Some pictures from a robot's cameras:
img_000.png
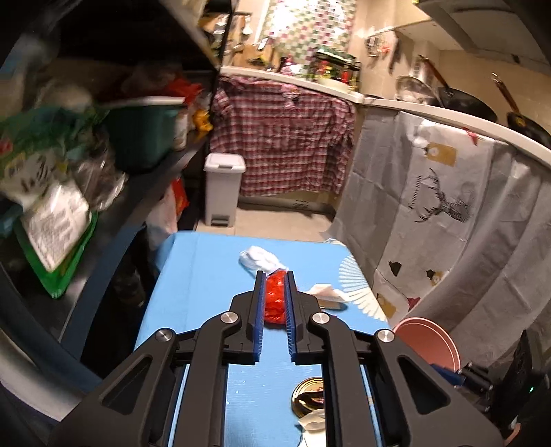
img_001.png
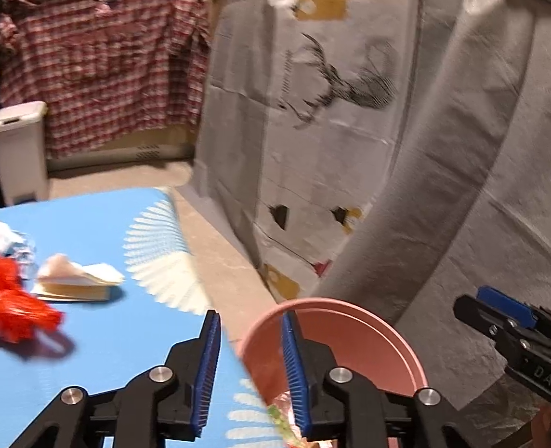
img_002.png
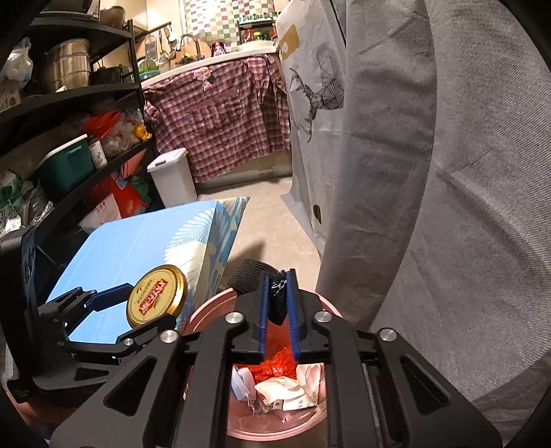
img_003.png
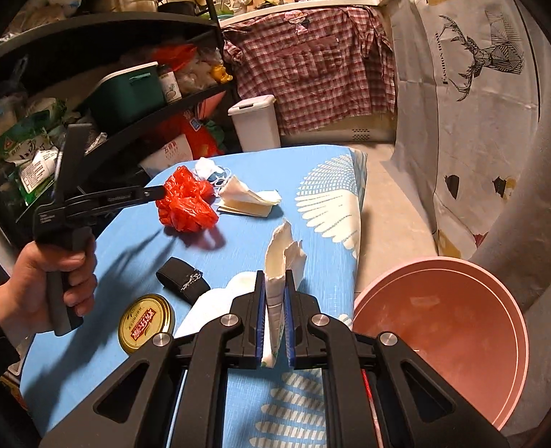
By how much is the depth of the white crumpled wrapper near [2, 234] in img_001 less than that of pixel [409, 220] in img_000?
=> 39.0 centimetres.
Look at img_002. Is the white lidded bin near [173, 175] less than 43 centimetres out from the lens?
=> No.
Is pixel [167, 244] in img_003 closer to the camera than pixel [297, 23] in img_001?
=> Yes.
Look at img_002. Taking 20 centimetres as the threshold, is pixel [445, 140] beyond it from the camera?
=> No.
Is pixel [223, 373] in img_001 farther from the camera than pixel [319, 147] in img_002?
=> No.
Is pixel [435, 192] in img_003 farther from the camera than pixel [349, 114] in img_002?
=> Yes.
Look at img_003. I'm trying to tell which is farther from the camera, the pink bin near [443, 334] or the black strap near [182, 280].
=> The pink bin.
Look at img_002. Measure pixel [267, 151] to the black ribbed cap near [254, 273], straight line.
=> 109.9 centimetres.
